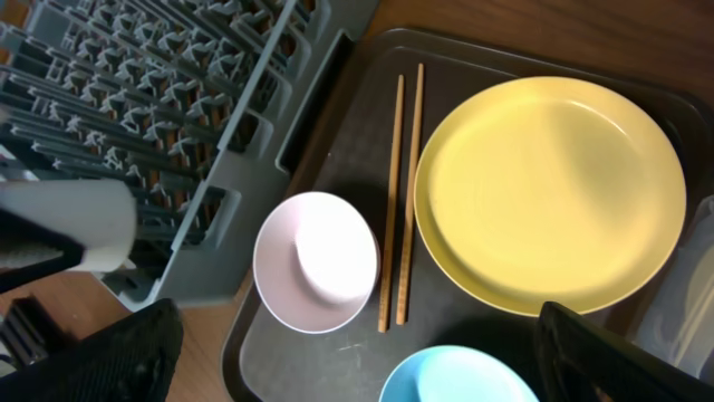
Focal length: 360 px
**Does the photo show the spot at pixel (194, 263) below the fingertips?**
No.

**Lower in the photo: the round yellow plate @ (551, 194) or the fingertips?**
In the photo, the fingertips appear lower than the round yellow plate @ (551, 194).

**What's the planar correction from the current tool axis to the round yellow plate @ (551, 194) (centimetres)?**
The gripper should go 15.7 cm to the right and 4.6 cm down.

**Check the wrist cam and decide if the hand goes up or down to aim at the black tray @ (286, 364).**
Down in the wrist-cam view.

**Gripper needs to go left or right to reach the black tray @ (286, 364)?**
Easy: left.

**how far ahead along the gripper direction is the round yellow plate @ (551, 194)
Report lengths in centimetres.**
About 19.4 cm, forward only.

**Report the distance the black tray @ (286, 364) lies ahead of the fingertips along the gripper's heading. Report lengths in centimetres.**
18.5 cm.

